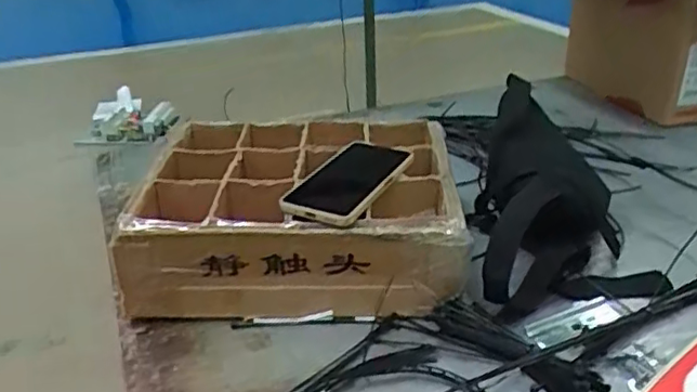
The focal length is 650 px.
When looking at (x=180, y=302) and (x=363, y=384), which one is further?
(x=180, y=302)

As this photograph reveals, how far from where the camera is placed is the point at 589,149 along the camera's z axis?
96.3 cm

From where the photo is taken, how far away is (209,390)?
0.56 meters

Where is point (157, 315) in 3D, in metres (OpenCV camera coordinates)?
(-0.188, 0.118, 0.644)

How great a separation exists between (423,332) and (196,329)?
0.722ft

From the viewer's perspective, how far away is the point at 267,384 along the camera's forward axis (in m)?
0.57

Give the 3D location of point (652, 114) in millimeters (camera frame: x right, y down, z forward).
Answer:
(493, -133, 1064)

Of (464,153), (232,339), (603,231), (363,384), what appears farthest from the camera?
(464,153)

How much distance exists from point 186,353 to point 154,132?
224.4 centimetres

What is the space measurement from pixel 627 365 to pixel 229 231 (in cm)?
37.7

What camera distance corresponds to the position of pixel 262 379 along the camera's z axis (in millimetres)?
574

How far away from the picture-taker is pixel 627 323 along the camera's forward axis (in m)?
0.62

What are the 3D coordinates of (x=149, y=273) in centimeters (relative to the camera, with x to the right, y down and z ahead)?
(-18.7, 7.3, 61.7)

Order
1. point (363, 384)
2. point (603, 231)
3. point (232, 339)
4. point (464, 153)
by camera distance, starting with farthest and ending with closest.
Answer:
point (464, 153), point (603, 231), point (232, 339), point (363, 384)

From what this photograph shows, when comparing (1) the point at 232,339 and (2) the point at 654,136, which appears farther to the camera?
(2) the point at 654,136

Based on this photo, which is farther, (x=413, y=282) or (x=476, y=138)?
(x=476, y=138)

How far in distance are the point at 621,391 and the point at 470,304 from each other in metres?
0.15

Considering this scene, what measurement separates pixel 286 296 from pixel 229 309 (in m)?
0.06

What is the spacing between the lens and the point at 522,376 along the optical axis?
56.4 cm

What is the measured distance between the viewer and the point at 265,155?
2.525 ft

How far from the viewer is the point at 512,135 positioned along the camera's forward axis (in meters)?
0.83

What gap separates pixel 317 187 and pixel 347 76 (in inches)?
83.48

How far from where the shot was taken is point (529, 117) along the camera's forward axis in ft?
2.68
